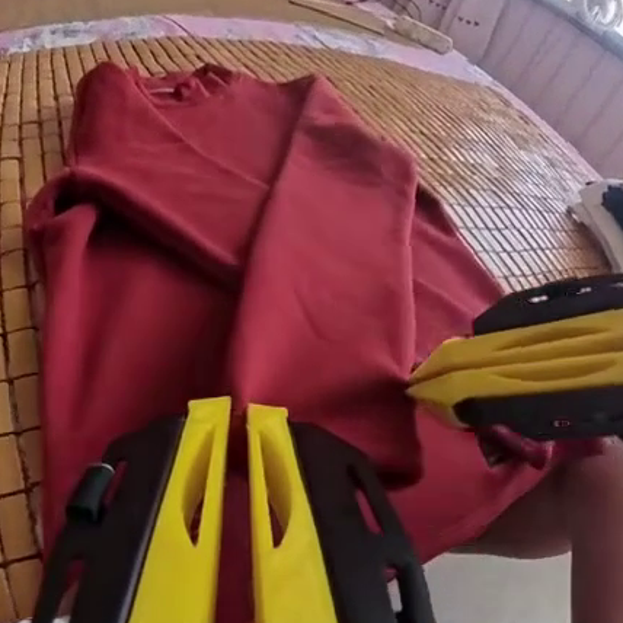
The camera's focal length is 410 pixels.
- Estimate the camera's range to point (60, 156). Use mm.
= 387
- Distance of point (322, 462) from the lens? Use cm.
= 9.4
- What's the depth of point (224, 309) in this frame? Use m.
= 0.303
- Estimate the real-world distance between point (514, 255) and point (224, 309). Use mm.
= 420
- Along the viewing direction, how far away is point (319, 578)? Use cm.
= 6.4
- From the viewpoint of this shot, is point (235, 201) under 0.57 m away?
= Yes
